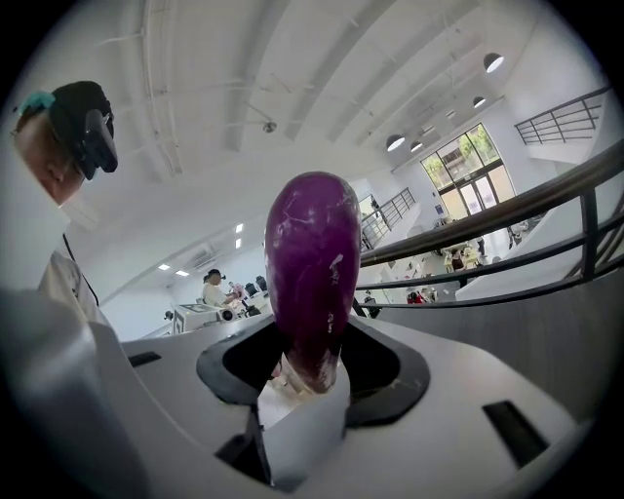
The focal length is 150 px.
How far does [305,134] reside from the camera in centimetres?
310.1

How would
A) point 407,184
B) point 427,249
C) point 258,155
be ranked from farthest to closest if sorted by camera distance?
point 407,184 > point 258,155 > point 427,249

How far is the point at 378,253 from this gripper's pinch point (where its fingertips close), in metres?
0.701

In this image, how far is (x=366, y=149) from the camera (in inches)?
189.14

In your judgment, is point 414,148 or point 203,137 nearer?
point 203,137

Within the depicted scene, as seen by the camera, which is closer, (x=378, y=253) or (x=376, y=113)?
(x=378, y=253)

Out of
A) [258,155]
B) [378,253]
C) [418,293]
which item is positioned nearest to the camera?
[378,253]

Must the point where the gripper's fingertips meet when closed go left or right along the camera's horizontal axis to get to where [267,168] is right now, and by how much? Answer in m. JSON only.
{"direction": "left", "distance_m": 0.900}

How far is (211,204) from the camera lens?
2026 millimetres

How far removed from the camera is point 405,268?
4.235 meters

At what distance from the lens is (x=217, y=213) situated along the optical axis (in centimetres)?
205.5

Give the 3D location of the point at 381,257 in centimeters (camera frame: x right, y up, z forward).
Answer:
(34.7, -6.6, 70.6)

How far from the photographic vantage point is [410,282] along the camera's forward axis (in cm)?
66.4

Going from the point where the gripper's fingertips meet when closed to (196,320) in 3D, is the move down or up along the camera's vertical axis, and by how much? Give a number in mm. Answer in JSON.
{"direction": "down", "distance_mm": 62}

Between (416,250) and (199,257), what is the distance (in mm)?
7106

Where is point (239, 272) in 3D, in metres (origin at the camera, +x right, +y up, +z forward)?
(-3.419, -1.285, 6.355)

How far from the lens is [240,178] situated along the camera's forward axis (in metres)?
2.355

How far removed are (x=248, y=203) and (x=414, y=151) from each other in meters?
6.691

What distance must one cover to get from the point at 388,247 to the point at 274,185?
100.51 inches

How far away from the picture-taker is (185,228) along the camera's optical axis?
1.765m

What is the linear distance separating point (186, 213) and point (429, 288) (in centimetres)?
671.6

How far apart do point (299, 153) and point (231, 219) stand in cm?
229.0

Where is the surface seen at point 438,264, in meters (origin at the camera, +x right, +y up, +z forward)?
(5.014, -0.799, 4.842)

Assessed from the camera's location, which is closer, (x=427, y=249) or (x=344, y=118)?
(x=427, y=249)

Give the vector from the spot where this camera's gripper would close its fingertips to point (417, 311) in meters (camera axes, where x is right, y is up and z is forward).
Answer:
(0.455, -0.233, 0.415)

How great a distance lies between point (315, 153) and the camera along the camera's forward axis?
3.454 metres

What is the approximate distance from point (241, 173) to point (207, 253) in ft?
15.765
